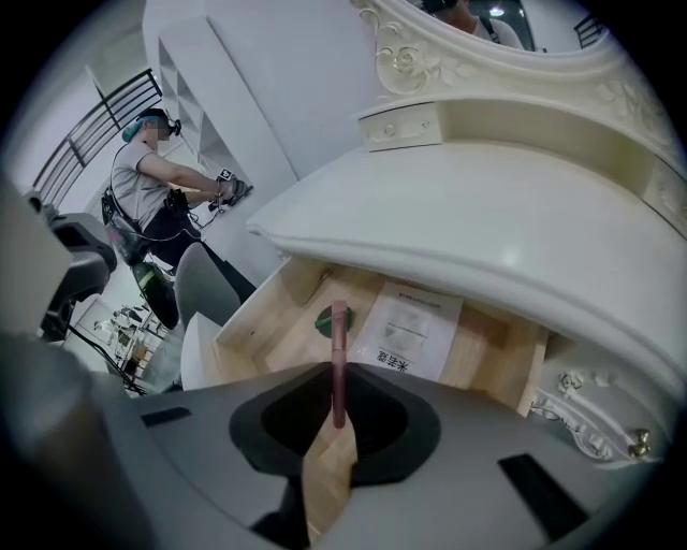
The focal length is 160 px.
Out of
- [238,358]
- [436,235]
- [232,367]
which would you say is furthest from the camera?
[238,358]

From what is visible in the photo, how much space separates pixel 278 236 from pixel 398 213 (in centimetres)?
13.8

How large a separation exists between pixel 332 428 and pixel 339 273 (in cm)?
23.9

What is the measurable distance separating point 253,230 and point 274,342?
213 mm

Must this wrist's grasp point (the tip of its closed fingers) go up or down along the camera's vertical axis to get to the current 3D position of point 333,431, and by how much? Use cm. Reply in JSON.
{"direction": "down", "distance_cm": 11.5}

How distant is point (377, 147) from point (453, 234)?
0.340 metres

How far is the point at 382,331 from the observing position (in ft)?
0.660

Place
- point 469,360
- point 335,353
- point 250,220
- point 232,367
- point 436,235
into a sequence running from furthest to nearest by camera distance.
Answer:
point 250,220 → point 232,367 → point 469,360 → point 335,353 → point 436,235

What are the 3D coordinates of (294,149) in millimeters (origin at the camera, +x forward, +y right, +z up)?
(656, -224, 668)

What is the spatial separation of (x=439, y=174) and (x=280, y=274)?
0.252m

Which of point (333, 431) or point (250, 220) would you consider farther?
point (250, 220)

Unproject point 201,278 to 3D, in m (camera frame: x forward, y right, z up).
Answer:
(0.369, -0.384, 0.015)

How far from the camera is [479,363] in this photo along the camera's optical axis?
133mm

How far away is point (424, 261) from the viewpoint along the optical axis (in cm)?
8.5

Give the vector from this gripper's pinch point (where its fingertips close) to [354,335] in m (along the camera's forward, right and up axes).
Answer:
(0.107, 0.027, -0.017)

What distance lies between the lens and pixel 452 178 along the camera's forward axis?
0.125 meters

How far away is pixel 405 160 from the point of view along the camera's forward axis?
0.663ft

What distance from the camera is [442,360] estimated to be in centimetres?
15.2

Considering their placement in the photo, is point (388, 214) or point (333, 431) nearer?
point (388, 214)

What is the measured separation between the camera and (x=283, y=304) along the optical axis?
0.269 metres

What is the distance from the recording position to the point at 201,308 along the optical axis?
0.344m

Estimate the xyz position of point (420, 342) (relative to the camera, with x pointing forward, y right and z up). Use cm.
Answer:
(17.4, 9.5, -6.9)

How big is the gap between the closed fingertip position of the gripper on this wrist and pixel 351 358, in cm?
10.1

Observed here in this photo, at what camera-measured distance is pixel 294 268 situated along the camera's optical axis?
10.37 inches

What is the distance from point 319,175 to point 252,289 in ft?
2.616

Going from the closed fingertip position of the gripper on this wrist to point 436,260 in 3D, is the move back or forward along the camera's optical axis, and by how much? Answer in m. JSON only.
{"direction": "back", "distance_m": 0.026}

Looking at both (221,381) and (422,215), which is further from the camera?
(221,381)
